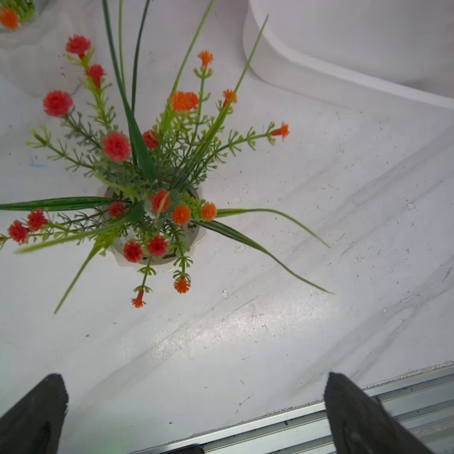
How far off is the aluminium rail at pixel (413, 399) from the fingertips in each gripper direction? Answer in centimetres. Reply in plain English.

27.2 centimetres to the right, 22.3 centimetres down and 13.9 centimetres forward to reach the aluminium rail at pixel (413, 399).

